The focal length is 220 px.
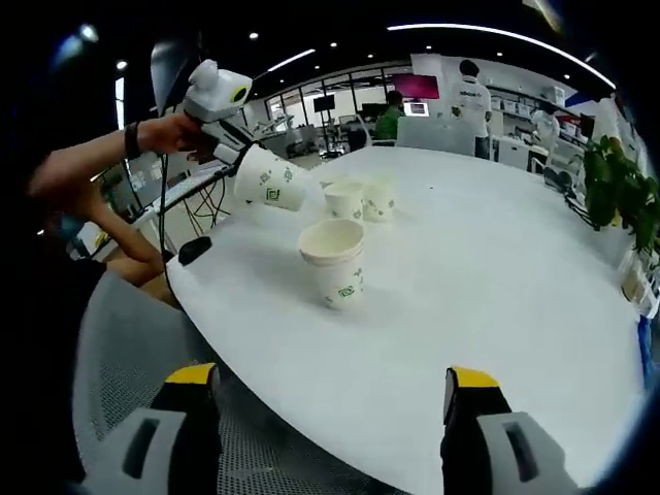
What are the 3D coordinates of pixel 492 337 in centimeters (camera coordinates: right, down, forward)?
(19.1, 8.8, 19.4)

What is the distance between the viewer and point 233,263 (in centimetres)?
40.5

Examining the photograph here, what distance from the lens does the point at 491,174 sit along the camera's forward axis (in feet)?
1.968

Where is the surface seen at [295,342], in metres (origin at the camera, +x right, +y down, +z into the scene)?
(-0.043, 0.096, 0.248)

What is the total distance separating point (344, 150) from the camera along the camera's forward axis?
13.748 ft

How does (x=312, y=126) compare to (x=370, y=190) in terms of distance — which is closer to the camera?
(x=370, y=190)

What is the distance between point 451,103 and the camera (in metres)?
1.611

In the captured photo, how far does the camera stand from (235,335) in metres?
0.268

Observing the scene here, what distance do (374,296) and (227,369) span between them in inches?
8.56

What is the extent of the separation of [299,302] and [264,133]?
474.9 centimetres

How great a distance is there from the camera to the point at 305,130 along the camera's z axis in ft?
13.773

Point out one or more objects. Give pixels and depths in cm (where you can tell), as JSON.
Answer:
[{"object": "grey mesh chair", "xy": [134, 340]}, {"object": "white table", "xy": [495, 308], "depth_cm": 22.2}, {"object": "lone cup", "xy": [335, 263], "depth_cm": 21.5}]

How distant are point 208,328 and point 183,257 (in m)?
0.257

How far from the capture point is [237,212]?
0.624 metres

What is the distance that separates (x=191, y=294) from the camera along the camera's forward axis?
354mm

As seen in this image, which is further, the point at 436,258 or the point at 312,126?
the point at 312,126

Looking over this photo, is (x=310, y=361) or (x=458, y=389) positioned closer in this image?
(x=458, y=389)

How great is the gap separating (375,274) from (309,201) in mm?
343
